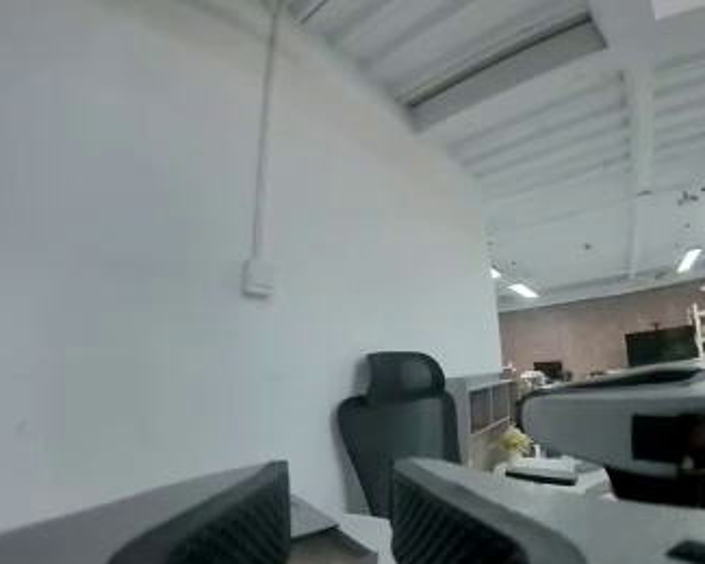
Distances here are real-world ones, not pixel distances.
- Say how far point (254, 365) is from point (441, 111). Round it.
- 178 cm
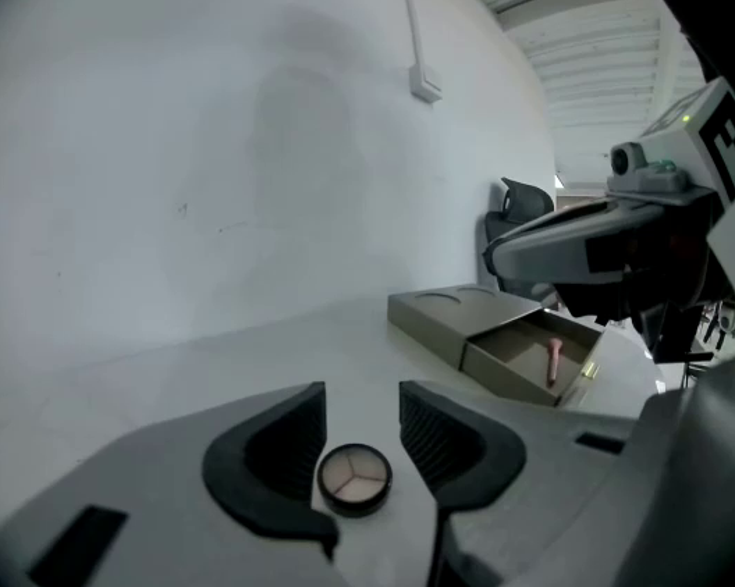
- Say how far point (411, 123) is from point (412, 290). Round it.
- 43 cm
